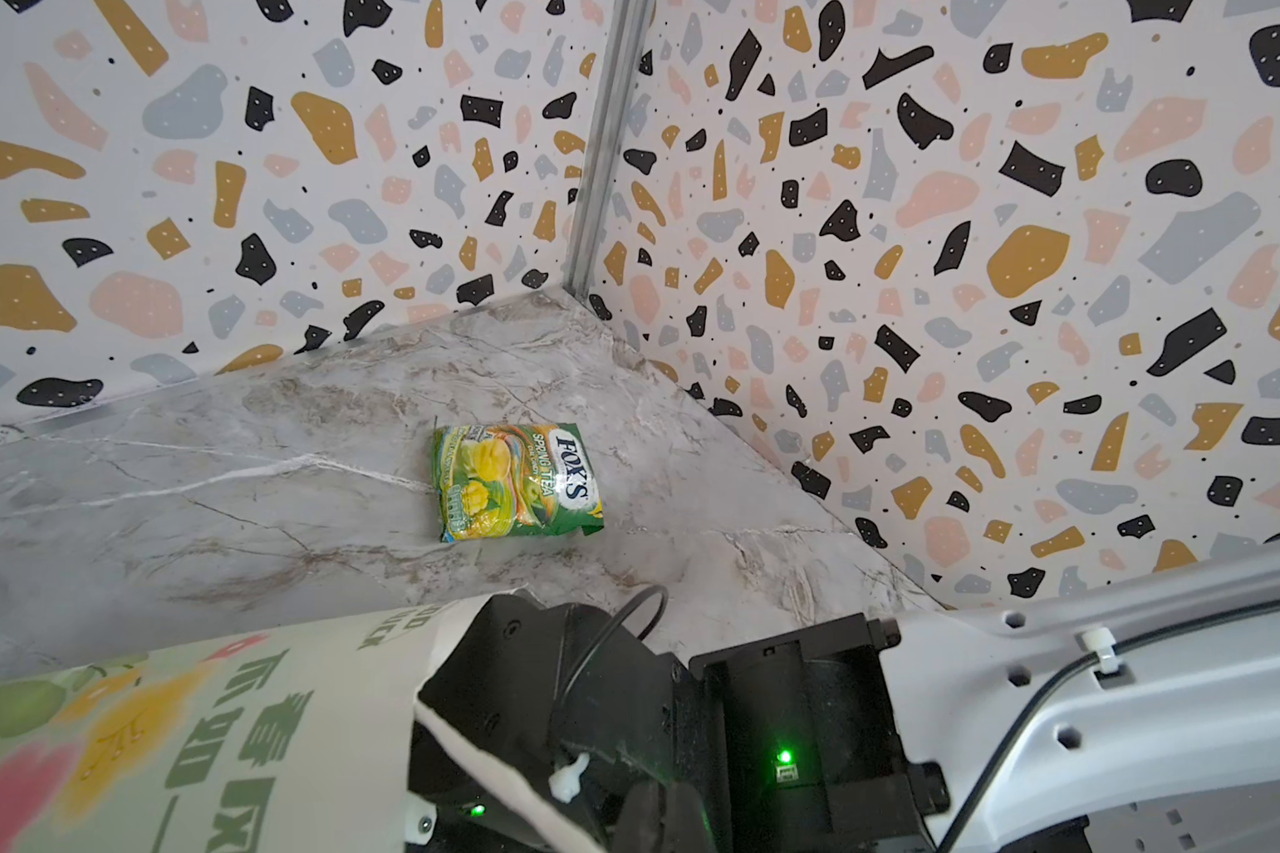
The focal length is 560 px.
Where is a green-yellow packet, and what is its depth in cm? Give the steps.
Pixel: (516, 482)
Endpoints: (435, 484), (594, 477)
Size in pixels = sqrt((594 - 435)^2 + (484 - 477)^2) = 159 px
Actual size ≈ 13.9 cm
Distance = focal length * actual size / size in pixels = 560 * 13.9 / 159 = 49.0 cm
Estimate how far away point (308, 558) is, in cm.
42.8
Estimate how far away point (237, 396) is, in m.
0.496
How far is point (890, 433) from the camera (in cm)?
67.2
